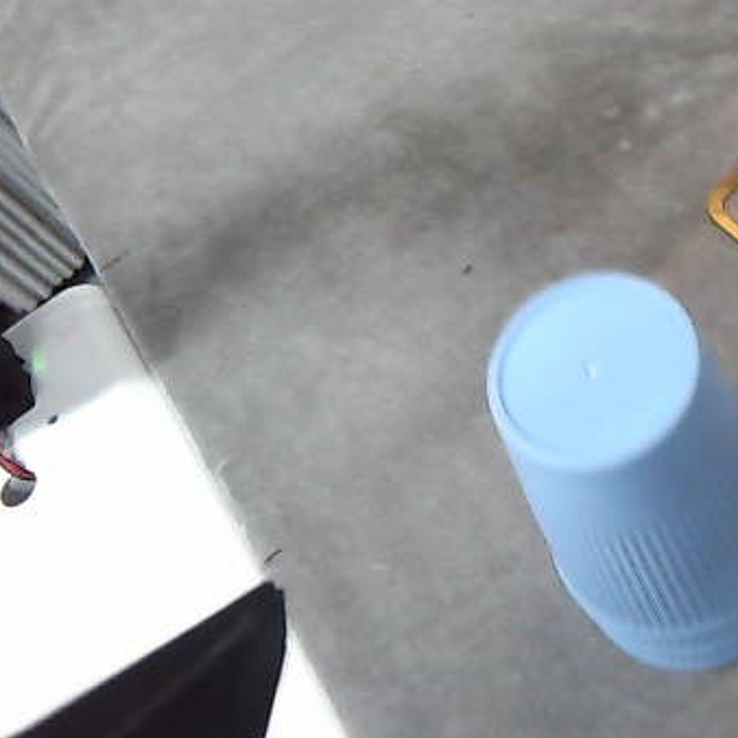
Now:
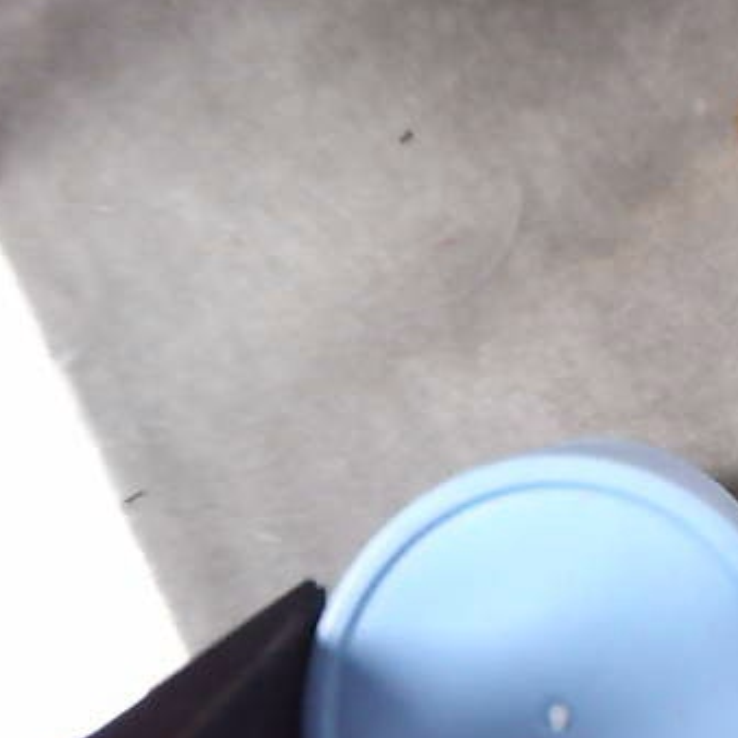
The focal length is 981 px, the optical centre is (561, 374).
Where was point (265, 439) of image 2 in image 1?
[373, 494]
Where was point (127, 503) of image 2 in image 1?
[267, 561]
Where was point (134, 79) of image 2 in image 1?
[270, 273]
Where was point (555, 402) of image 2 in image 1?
hidden
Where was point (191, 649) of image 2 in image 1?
[320, 667]
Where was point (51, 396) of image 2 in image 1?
[208, 495]
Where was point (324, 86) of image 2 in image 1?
[405, 250]
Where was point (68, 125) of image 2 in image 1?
[223, 311]
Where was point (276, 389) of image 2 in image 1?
[380, 457]
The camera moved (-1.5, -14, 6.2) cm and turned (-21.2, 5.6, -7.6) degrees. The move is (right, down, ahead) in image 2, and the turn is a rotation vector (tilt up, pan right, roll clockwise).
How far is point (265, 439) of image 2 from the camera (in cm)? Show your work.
Same point in image 1: (373, 494)
Lens distortion: small
Without the rotation = (373, 494) rotated by (21.2, -5.6, 7.6) degrees = (273, 90)
Shift in y = 90 - 439 = -349 px
Pixels from centre = 90 - 374 = -284 px
Depth = (focal length * move down - pixels from centre * move ahead) / shift = (981 * (-14) - (-284) * 6.2) / (-349) = (-13734 - (-1760.8)) / (-349) = -11973.2 / (-349) = 34.3 cm
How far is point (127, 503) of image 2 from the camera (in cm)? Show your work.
Same point in image 1: (267, 561)
Lens distortion: small
Without the rotation = (267, 561) rotated by (21.2, -5.6, 7.6) degrees = (158, 145)
Shift in y = 145 - 503 = -358 px
Pixels from centre = 145 - 374 = -229 px
Depth = (focal length * move down - pixels from centre * move ahead) / shift = (981 * (-14) - (-229) * 6.2) / (-358) = (-13734 - (-1419.8)) / (-358) = -12314.2 / (-358) = 34.4 cm
